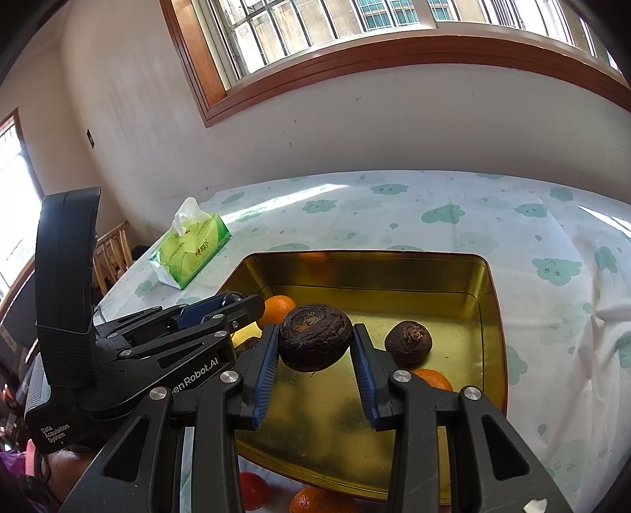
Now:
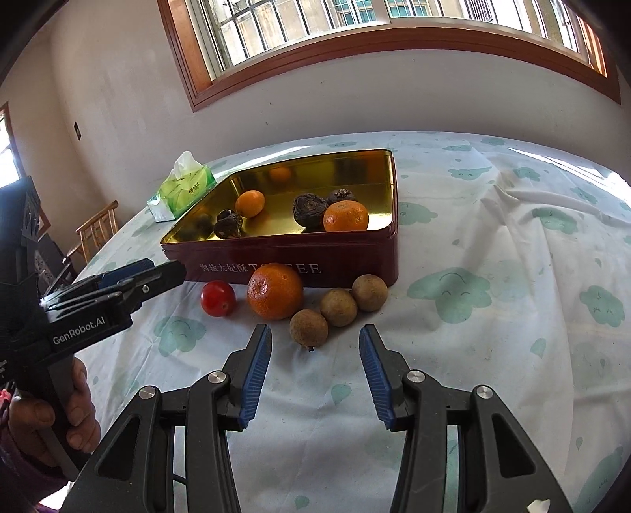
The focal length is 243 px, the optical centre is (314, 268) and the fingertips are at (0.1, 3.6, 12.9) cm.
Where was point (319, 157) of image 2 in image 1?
[375, 253]
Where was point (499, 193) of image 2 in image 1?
[592, 323]
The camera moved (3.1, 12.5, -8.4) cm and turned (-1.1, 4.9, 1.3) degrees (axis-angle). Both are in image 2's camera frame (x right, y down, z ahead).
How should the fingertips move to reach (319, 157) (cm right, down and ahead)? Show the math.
Match in image 1: (375, 253)
Lens distortion: too large to triangulate
Estimated depth: about 28.8 cm
Right of the camera: about 0.6 cm
Down from the camera: about -14.2 cm
From the fingertips = (right, down, depth) - fingertips = (0.6, -14.2, 28.8) - (0.1, 3.6, 12.9) = (0.5, -17.8, 15.9) cm
Between the fingers? no
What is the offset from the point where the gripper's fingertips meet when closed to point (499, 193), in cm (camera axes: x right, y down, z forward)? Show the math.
Match in image 1: (592, 323)
Lens distortion: too large to triangulate
Estimated depth: about 20.0 cm
Right of the camera: about 20.2 cm
Down from the camera: about -8.3 cm
From the fingertips = (right, down, depth) - fingertips = (20.2, -8.3, 20.0) - (0.1, 3.6, 12.9) = (20.1, -11.9, 7.1) cm
Between the fingers? no
